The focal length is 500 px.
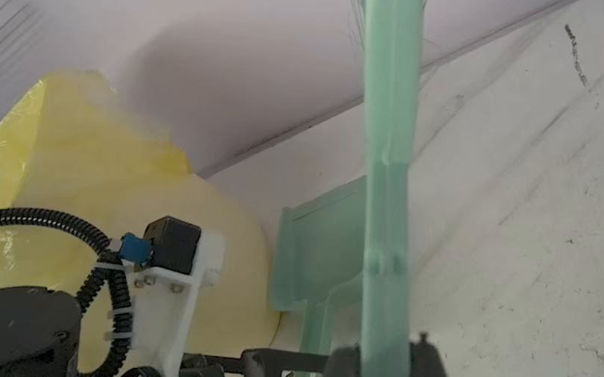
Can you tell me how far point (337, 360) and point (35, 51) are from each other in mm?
653

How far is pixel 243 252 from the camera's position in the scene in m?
0.544

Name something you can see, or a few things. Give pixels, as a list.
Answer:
- green brush (396,41)

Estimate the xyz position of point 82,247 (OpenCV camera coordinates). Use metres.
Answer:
(-0.151, 0.034, 0.398)

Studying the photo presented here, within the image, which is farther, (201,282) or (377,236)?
(201,282)

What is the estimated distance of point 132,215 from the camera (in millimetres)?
435

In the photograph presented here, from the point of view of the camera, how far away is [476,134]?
0.452 metres

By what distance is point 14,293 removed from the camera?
0.269 meters

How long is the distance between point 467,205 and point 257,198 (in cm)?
29.6

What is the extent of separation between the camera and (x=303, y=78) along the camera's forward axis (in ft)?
1.983

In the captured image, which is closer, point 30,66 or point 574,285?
point 574,285

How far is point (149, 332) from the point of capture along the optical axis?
1.061 ft

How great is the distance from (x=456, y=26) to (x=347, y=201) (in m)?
0.211

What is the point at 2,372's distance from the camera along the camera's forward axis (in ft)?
0.746

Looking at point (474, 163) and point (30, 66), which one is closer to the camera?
point (474, 163)

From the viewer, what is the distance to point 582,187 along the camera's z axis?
36.3 cm

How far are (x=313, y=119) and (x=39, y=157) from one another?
1.104ft

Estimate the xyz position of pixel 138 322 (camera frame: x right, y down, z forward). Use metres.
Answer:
(-0.090, 0.067, 0.325)
